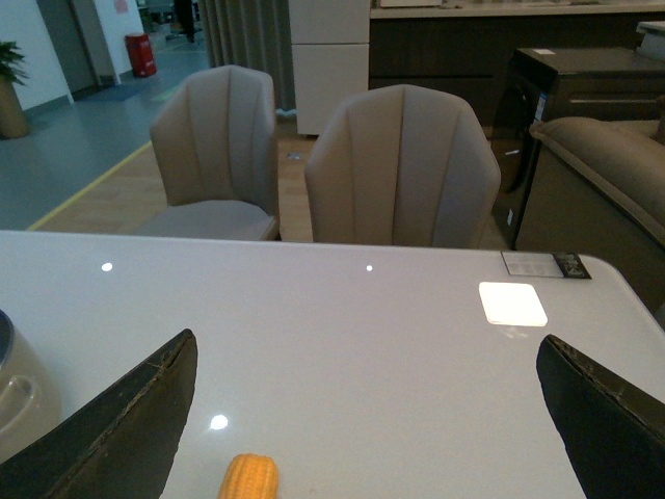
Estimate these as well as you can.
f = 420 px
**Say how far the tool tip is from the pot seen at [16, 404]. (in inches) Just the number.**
16.7

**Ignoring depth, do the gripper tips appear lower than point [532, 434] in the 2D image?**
no

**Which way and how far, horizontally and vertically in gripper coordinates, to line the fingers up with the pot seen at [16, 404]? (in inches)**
11.8 left, 9.4 down

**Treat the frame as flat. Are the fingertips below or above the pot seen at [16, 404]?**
above

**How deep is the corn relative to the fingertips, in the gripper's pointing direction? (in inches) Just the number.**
5.6

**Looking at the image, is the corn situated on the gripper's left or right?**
left

